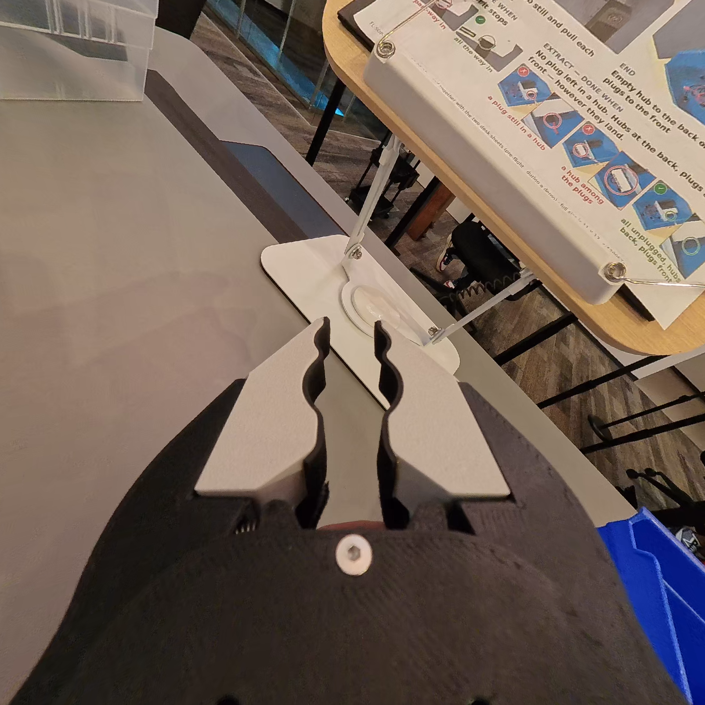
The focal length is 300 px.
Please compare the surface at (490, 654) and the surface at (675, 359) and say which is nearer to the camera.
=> the surface at (490, 654)
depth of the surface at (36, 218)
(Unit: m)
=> around 0.198 meters
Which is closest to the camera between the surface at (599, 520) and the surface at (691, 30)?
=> the surface at (691, 30)
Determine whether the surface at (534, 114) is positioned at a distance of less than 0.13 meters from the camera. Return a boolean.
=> false
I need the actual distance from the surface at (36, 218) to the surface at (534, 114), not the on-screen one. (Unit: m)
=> around 0.334 meters
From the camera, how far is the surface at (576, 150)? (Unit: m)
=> around 0.186 meters
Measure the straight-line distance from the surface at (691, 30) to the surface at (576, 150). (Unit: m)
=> around 0.111 meters
